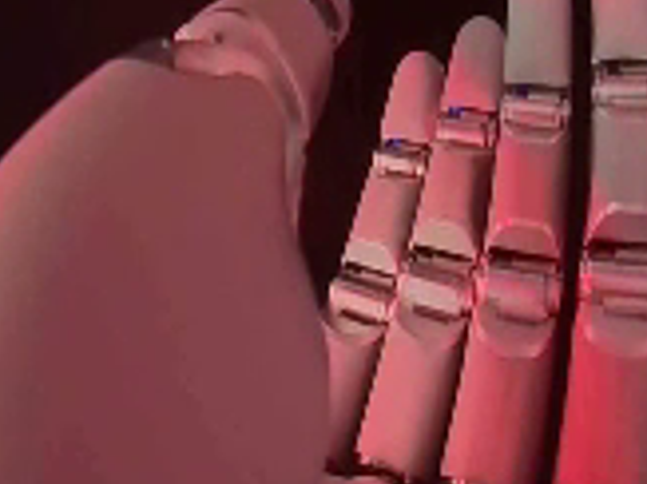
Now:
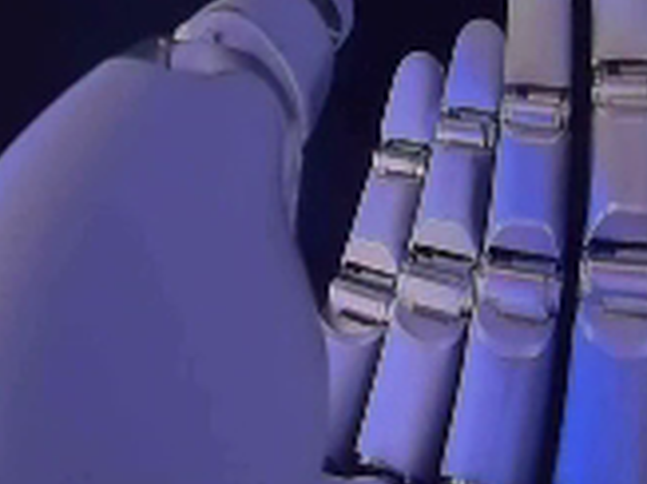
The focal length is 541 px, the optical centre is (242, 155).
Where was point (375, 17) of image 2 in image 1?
[368, 13]
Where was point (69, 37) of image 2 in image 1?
[64, 14]
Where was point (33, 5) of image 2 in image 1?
out of view
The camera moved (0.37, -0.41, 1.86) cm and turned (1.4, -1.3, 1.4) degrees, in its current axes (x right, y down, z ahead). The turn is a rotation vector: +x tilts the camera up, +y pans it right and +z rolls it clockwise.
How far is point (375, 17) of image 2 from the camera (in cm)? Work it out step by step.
Match in image 1: (368, 13)
Lens distortion: too large to triangulate
Estimated depth: about 63.7 cm
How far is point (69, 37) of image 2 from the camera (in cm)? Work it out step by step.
Match in image 1: (64, 14)
Lens distortion: too large to triangulate
Estimated depth: about 78.2 cm
